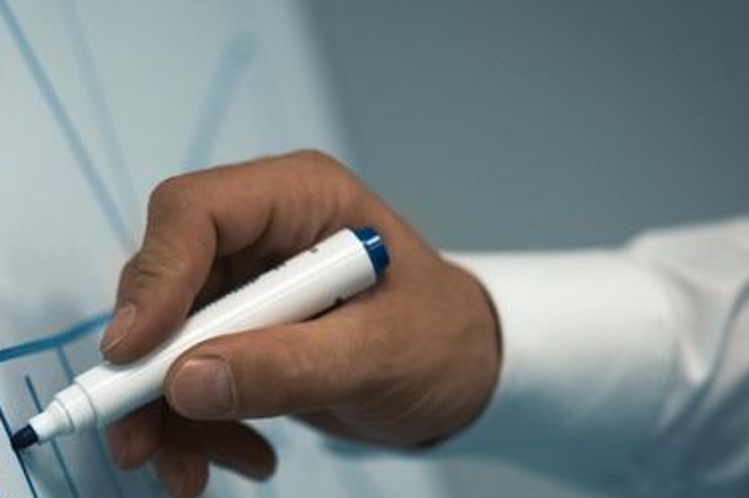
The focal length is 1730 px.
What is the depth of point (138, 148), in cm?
53.2
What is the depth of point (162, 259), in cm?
42.9
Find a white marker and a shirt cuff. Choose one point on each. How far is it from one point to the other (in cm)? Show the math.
White marker: pixel (216, 319), depth ≈ 42.7 cm
Shirt cuff: pixel (572, 359), depth ≈ 58.3 cm
Difference in the image plane ≈ 12.0 cm
Depth difference = 58.3 - 42.7 = 15.6 cm
Distance = √(difference in the image plane² + depth difference²) = √(12.0² + 15.6²) = 19.7 cm
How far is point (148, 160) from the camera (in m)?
0.537
